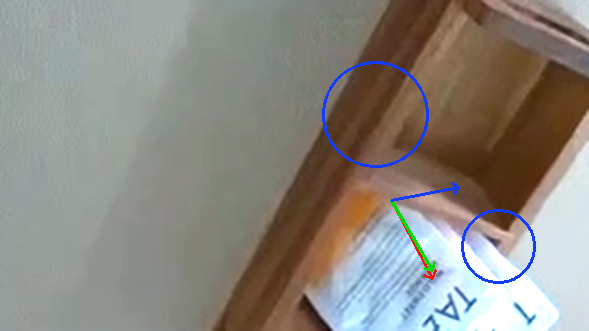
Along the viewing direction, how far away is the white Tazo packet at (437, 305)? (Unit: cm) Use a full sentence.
In camera coordinates, the white Tazo packet at (437, 305) has a depth of 27.6 centimeters.
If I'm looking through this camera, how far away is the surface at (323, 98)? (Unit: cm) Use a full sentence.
From the lens, the surface at (323, 98) is about 29.9 centimeters away.
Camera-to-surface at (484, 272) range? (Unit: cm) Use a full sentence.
From where the picture was taken, the surface at (484, 272) is about 27.1 centimeters away.
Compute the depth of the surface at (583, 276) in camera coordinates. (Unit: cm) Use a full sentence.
The distance from the camera to the surface at (583, 276) comes out to 37.1 centimeters.
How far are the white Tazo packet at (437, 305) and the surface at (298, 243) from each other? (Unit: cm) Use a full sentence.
The 3D distance between the white Tazo packet at (437, 305) and the surface at (298, 243) comes to 5.8 centimeters.
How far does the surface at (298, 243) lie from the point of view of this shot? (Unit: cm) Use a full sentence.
The depth at the surface at (298, 243) is 29.1 centimeters.
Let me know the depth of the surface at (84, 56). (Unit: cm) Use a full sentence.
The surface at (84, 56) appears at a camera distance of 27.8 centimeters.
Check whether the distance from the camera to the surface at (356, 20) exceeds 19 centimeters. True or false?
true
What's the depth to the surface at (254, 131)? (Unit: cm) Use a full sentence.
From where the picture was taken, the surface at (254, 131) is about 30.4 centimeters away.
